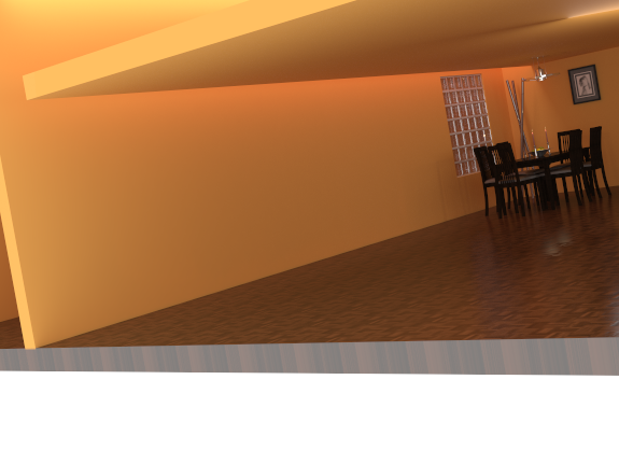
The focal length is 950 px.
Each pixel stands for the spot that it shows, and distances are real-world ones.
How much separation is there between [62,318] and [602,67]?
7946 millimetres

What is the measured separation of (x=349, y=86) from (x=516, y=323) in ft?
18.6

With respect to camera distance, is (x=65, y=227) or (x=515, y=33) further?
(x=515, y=33)

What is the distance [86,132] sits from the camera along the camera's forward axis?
23.9 feet

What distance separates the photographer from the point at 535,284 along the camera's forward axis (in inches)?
230

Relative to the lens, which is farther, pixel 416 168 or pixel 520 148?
pixel 520 148

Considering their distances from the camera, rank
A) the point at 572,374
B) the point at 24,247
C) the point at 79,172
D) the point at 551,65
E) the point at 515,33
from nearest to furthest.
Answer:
the point at 572,374 < the point at 24,247 < the point at 79,172 < the point at 515,33 < the point at 551,65

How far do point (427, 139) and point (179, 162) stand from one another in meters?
4.07

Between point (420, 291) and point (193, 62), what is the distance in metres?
2.10

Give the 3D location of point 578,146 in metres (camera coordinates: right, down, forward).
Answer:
(2.95, -0.94, 10.54)

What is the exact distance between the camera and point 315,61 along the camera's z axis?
7255 mm

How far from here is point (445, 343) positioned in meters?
4.69

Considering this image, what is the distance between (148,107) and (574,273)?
3.72m

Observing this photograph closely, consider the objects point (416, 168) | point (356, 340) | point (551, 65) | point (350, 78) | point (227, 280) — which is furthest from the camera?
point (551, 65)

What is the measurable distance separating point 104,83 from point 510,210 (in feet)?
20.7

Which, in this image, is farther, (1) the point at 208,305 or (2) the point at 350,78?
(2) the point at 350,78

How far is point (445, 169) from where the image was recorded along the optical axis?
11464 mm

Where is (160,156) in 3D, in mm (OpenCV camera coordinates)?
(-1236, -627, 7887)

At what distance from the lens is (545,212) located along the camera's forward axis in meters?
10.3

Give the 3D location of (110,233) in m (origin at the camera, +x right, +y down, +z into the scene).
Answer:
(-1.55, 0.01, 7.40)

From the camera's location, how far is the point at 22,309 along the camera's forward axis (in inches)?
268

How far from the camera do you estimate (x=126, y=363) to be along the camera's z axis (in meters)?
6.19

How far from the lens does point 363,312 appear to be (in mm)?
5904
